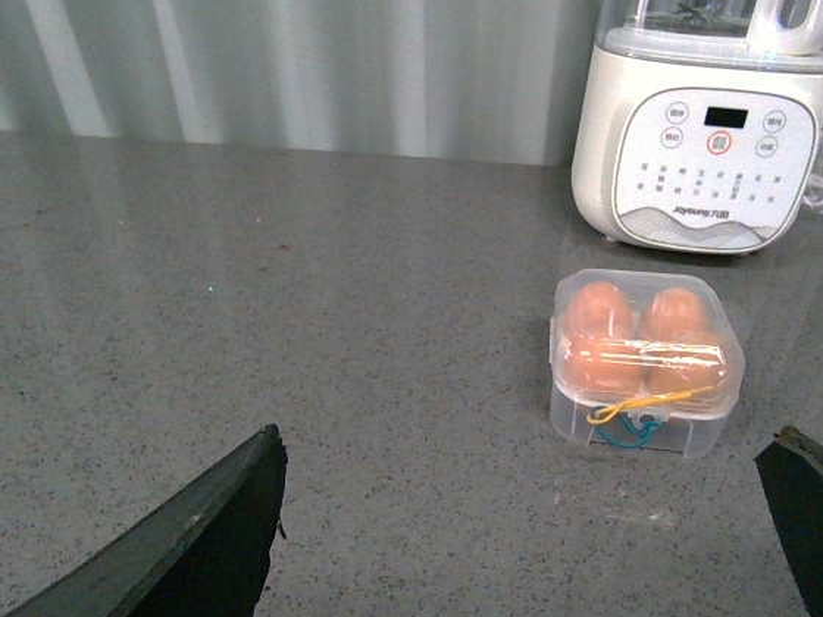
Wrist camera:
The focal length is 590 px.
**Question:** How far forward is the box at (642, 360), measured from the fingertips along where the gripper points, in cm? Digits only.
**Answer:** 17.8

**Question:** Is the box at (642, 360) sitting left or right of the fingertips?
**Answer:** right

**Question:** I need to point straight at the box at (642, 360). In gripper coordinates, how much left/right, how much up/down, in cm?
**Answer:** right 8.1 / down 9.9

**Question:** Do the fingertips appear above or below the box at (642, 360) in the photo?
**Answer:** below

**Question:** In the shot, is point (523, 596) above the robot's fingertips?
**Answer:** no

